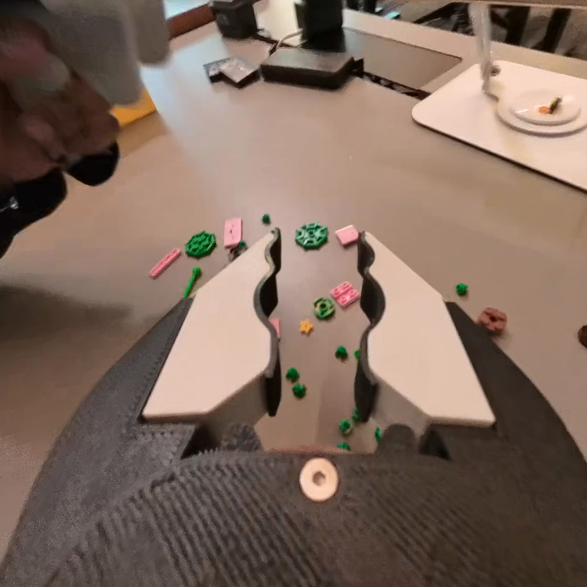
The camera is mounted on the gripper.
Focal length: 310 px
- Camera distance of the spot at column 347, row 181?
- 29.9 cm
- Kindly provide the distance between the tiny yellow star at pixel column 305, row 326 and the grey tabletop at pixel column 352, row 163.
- 18.6 cm
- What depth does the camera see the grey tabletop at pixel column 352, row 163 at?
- 31.1 cm
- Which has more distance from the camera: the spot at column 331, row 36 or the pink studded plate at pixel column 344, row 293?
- The spot at column 331, row 36
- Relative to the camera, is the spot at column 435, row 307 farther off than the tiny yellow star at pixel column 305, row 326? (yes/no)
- No
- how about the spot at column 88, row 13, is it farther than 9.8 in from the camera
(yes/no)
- No
